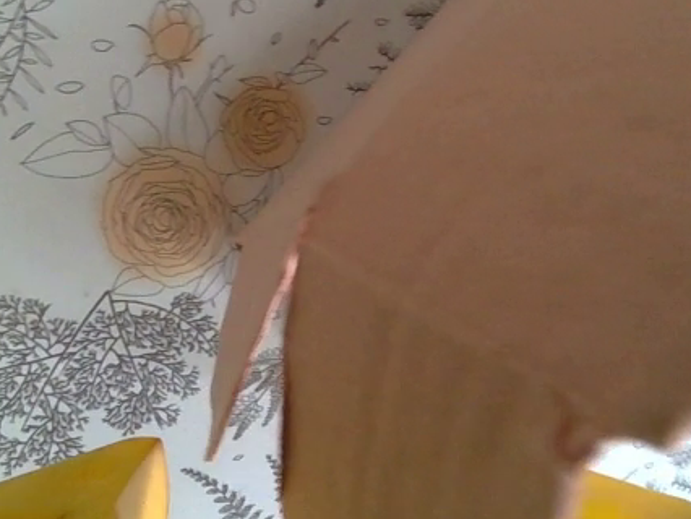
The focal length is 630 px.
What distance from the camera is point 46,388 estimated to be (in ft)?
0.62

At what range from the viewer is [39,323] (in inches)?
7.28

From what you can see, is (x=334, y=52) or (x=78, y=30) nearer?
(x=78, y=30)

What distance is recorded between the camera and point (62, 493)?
72mm

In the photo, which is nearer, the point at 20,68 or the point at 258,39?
the point at 20,68

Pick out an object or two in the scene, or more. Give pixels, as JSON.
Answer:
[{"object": "box wall", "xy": [495, 252]}]

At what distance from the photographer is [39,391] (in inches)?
7.39

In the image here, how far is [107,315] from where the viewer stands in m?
0.19

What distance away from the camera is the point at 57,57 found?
6.94 inches

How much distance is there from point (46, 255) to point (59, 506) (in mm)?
130

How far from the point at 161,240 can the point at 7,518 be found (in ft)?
0.43

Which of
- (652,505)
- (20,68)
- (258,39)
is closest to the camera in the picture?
(652,505)

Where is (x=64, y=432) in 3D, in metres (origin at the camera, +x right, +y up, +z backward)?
(-0.088, -0.054, -0.192)

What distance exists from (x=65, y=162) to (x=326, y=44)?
9.0 cm

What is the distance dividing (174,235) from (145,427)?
0.06 metres

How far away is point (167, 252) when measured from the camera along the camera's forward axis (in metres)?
0.19

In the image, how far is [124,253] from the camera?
0.624 feet

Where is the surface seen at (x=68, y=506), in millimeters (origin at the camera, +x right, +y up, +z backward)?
(-31, -28, -70)
